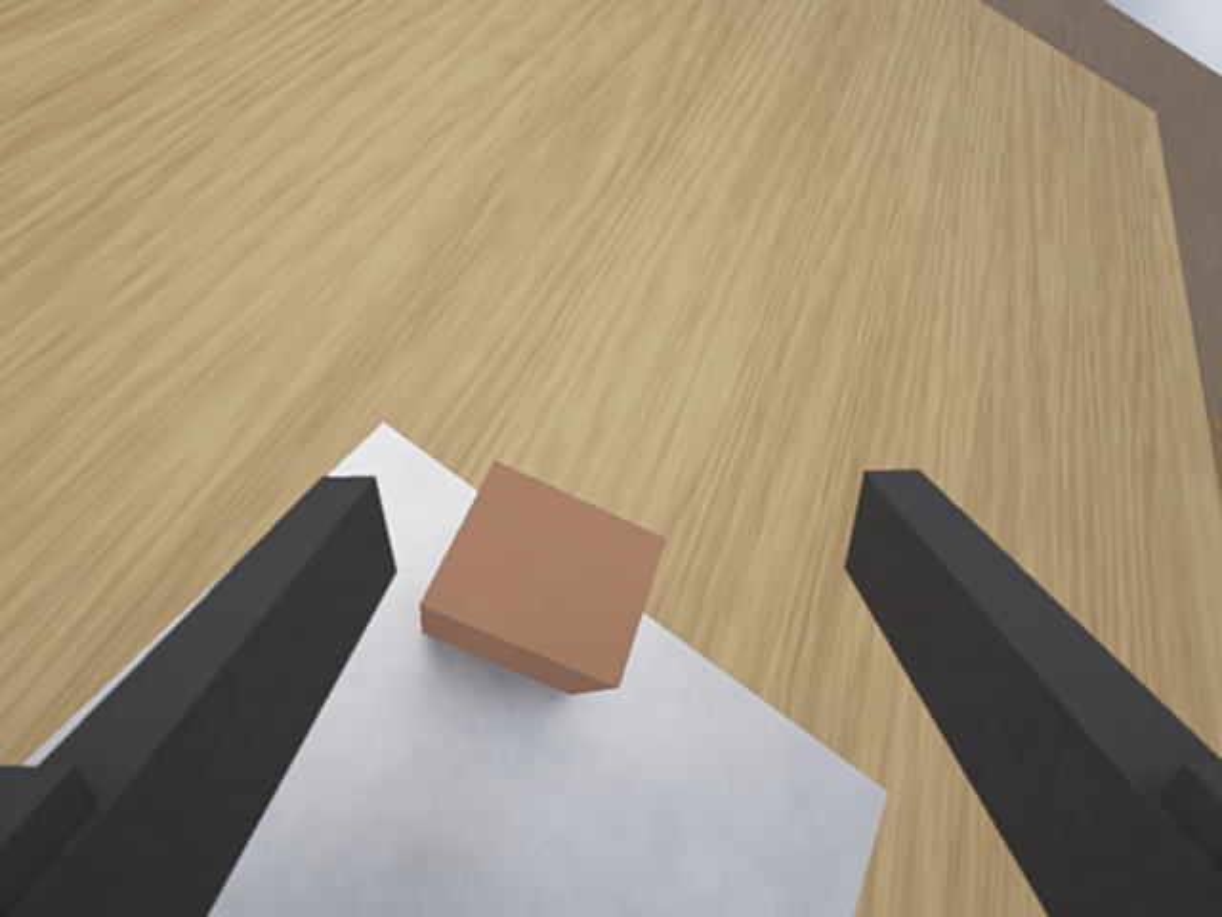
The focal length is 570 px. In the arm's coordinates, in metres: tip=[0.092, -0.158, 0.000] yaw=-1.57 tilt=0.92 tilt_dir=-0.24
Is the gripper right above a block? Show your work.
Block: pixel (543, 583)
Spot straight below the gripper: (539, 601)
Gap right in the image ≈ 0.000 m
Gap up in the image ≈ 0.006 m
Image right, in the arm's axes = (cos(yaw), sin(yaw)) = (cos(-1.57), sin(-1.57)) = (0.001, -1.000)
Image up, in the arm's axes = (-sin(yaw), cos(yaw)) = (1.000, 0.001)
Move = gap right × image right + gap up × image up = 0.000 × (0.001, -1.000) + 0.006 × (1.000, 0.001) = (0.006, 0.000) m
Target = tip + move = (0.092, -0.158) + (0.006, 0.000) = (0.098, -0.158) m
Length of the move = √(0.006² + 0.000²) = 0.006 m
Lined up (within 0.02 m)? 0.006 < 0.02, so yes
